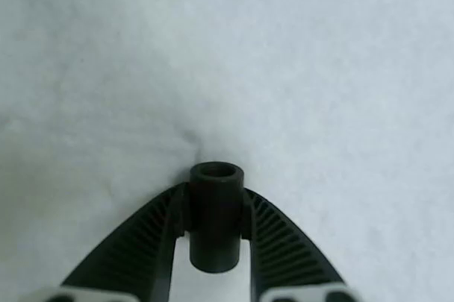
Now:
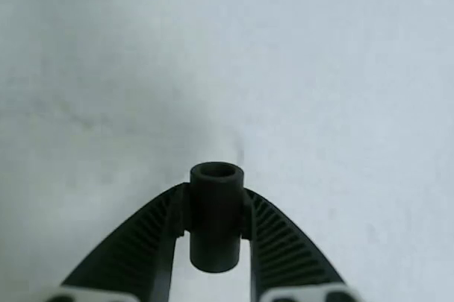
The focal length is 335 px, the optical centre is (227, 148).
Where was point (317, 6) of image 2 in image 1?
out of view
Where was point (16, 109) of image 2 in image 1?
out of view
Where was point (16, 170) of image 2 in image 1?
out of view
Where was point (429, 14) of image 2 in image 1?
out of view
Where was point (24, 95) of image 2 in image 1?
out of view
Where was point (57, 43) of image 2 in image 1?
out of view
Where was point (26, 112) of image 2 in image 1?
out of view
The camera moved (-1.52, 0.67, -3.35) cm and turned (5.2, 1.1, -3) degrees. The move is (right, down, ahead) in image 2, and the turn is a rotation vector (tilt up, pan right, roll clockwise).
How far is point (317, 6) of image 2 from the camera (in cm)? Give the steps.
In image 1: out of view, so can't triangulate
Depth ~ 14.7 cm
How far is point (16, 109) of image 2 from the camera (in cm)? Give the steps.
In image 1: out of view, so can't triangulate
Depth ~ 15.2 cm
